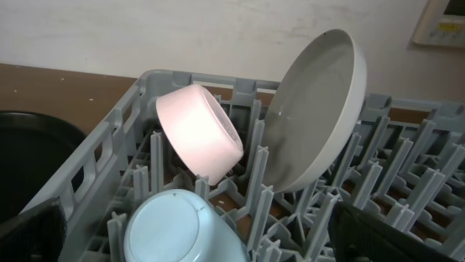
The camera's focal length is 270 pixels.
wrist-cam TCP alignment to the light blue cup at pixel x=178, y=235 = Left 0.9cm; down 5.8cm.
axial distance tip to the light blue cup at pixel x=178, y=235 = 4.3cm.
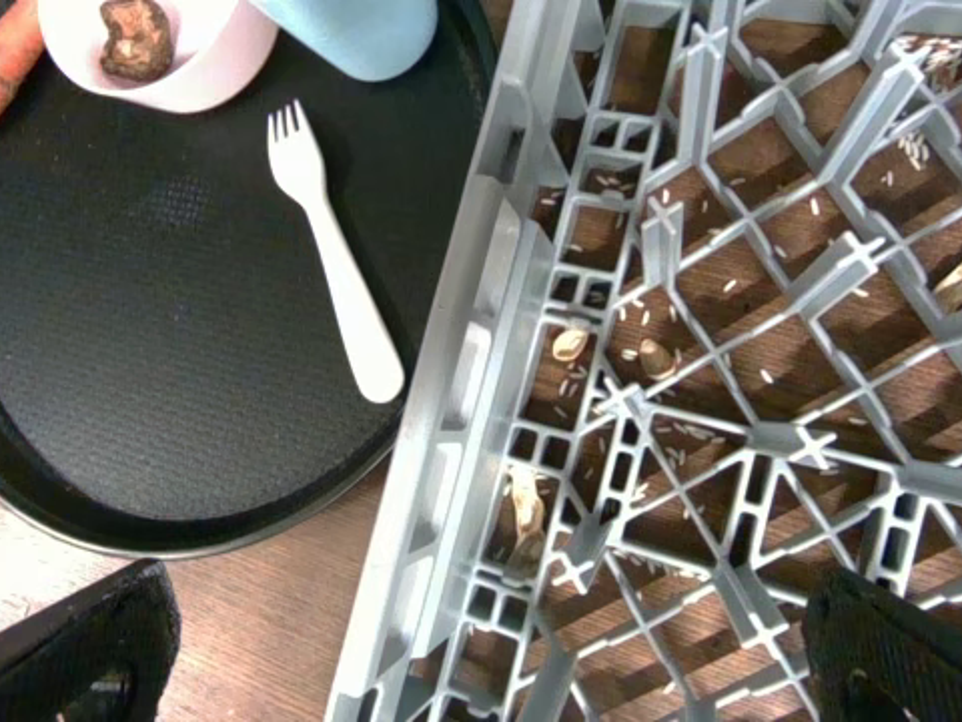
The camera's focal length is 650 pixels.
wrist-cam TCP alignment to the small white bowl at pixel x=221, y=31 = Left 12.0cm; up 8.5cm.
axial distance tip to the round tray at pixel x=151, y=410 = 21.8cm.
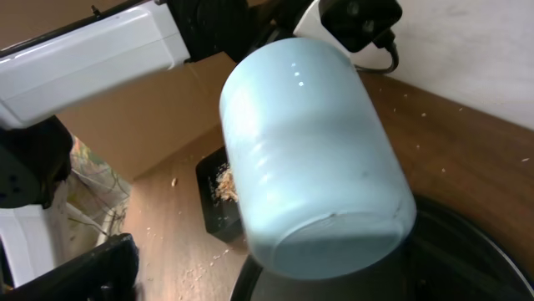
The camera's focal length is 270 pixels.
wrist-cam TCP alignment to the light blue cup at pixel x=327, y=204 = Right 1.9cm; up 2.2cm.
